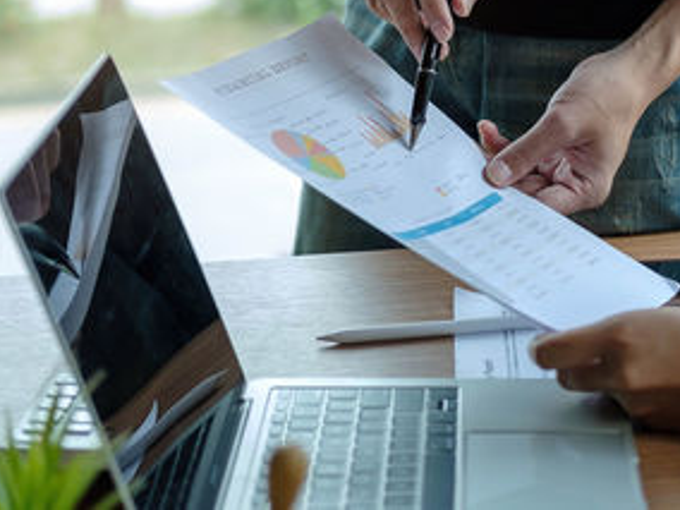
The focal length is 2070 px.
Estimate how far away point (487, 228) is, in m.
1.16
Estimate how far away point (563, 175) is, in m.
1.24
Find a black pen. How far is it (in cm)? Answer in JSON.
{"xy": [429, 41], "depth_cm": 126.2}
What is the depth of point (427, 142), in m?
1.22
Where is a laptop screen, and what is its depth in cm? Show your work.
Pixel: (120, 274)
Edge pixels: (68, 106), (173, 441)
Size in the image = sqrt((173 - 68)^2 + (441 - 106)^2) = 351 px
Actual size: about 17.0 cm
Depth = focal length * actual size / size in the image = 2070 * 17.0 / 351 = 100.3 cm
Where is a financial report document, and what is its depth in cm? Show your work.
Pixel: (420, 185)
Edge pixels: (228, 61), (659, 305)
Size in the image = sqrt((659 - 228)^2 + (305 - 61)^2) = 495 px
Actual size: about 27.9 cm
Depth = focal length * actual size / size in the image = 2070 * 27.9 / 495 = 116.7 cm
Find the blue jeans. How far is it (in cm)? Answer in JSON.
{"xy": [664, 142], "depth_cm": 136.1}
